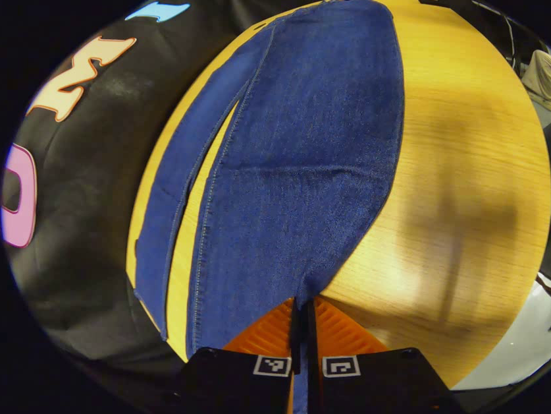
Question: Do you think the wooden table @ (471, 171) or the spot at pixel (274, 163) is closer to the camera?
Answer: The wooden table @ (471, 171)

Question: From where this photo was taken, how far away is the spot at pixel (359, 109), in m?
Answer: 0.144 m

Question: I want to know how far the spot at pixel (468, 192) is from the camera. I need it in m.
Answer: 0.085 m

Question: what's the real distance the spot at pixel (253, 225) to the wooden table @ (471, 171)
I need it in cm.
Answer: 17.4 cm

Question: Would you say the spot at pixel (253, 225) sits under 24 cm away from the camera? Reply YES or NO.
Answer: YES

